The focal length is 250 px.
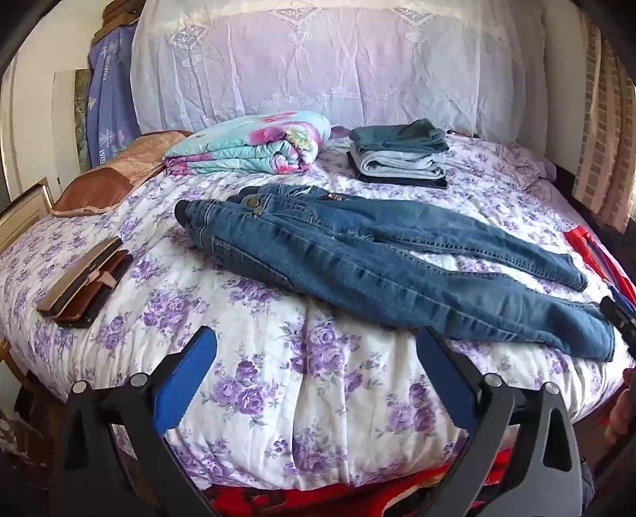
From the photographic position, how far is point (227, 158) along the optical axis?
56.4 cm

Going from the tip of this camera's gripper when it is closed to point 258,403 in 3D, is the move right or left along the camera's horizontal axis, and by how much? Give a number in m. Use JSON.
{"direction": "left", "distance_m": 0.042}

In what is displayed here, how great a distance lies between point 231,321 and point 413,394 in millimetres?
166

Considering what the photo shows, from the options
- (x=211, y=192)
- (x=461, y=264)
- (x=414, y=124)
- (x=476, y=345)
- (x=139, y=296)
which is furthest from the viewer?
(x=414, y=124)

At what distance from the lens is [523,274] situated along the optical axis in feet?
0.917

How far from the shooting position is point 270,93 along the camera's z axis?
0.771m

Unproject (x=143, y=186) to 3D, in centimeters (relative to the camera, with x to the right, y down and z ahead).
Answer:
(-44.6, -19.0, 49.4)

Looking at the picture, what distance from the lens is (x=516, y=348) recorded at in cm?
17.6

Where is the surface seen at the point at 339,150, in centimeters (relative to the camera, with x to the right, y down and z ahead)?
(8.1, -37.7, 77.3)

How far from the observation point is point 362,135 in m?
0.559

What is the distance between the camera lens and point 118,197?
0.444 meters

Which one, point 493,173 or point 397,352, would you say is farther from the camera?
point 493,173

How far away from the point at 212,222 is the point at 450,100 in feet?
3.033

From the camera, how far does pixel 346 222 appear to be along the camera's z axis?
340 mm

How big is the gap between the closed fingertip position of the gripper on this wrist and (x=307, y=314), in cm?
9.8

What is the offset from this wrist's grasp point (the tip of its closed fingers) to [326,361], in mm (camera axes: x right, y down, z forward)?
(9, 47, 55)

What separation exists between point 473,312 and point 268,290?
198mm

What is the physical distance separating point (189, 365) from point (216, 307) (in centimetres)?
14.3

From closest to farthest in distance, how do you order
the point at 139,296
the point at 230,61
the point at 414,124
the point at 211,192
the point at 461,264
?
the point at 139,296 < the point at 461,264 < the point at 211,192 < the point at 414,124 < the point at 230,61

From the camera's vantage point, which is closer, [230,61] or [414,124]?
[414,124]

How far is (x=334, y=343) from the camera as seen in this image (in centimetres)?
20.0

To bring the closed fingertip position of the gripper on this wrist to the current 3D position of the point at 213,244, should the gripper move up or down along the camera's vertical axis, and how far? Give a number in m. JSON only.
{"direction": "up", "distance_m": 0.052}

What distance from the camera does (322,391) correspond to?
16.8 cm

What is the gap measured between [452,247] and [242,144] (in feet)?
1.715

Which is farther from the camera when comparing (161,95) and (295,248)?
(161,95)

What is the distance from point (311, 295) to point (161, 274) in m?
0.183

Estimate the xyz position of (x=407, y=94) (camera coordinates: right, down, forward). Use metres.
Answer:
(0.338, -0.613, 0.706)
